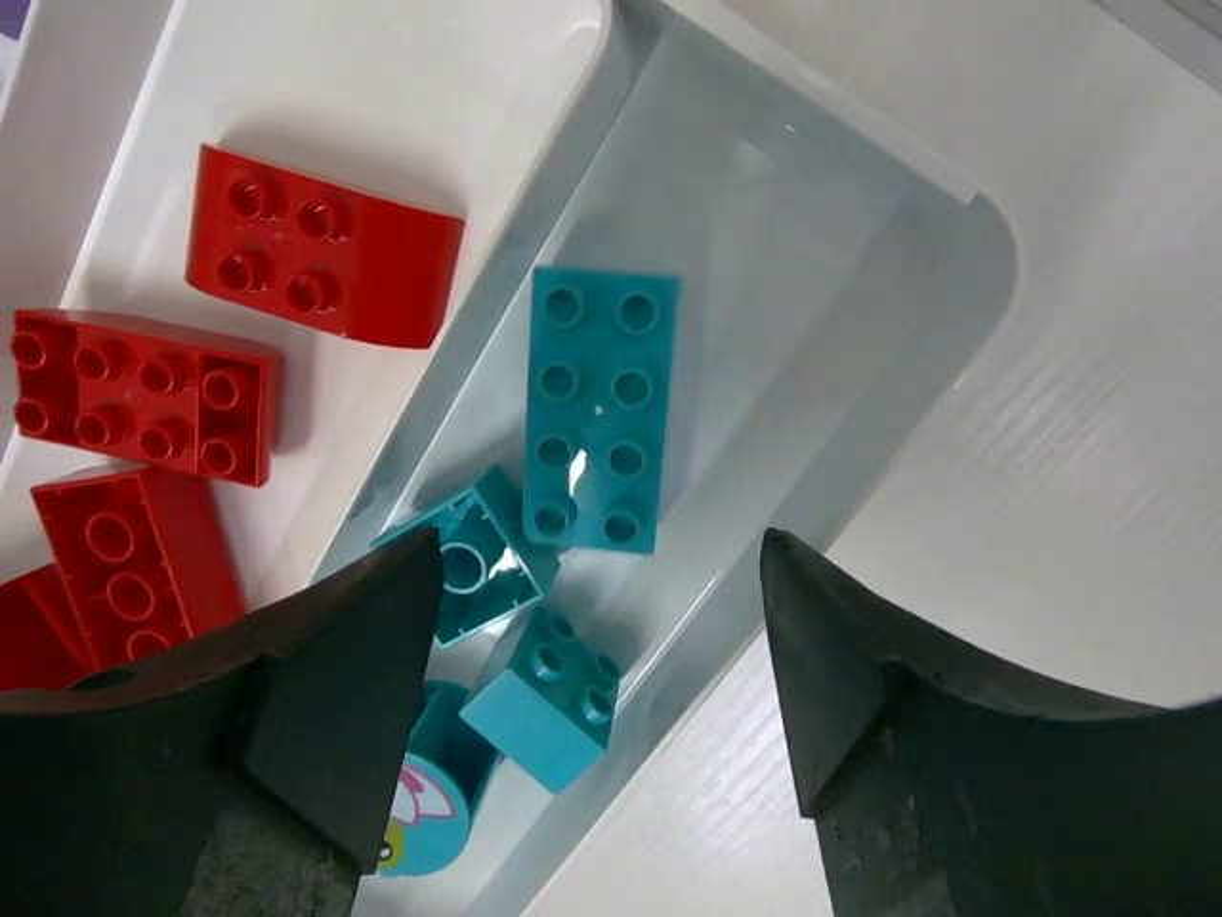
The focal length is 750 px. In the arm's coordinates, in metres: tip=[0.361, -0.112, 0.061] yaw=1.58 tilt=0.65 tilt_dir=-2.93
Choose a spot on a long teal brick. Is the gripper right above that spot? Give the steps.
Long teal brick: pixel (600, 405)
Spot straight below the gripper: (616, 515)
Gap right in the picture ≈ -0.004 m
Gap up in the picture ≈ 0.025 m
Picture right, in the arm's axes = (cos(yaw), sin(yaw)) = (cos(1.58), sin(1.58)) = (-0.009, 1.000)
Picture up, in the arm's axes = (-sin(yaw), cos(yaw)) = (-1.000, -0.009)
Move = gap right × picture right + gap up × picture up = -0.004 × (-0.009, 1.000) + 0.025 × (-1.000, -0.009) = (-0.025, -0.004) m
New position = tip + move = (0.361, -0.112) + (-0.025, -0.004) = (0.336, -0.116) m
Length of the move = √((-0.025)² + (-0.004)²) = 0.025 m
Lined up (within 0.02 m)? 0.025 ≥ 0.02, so no
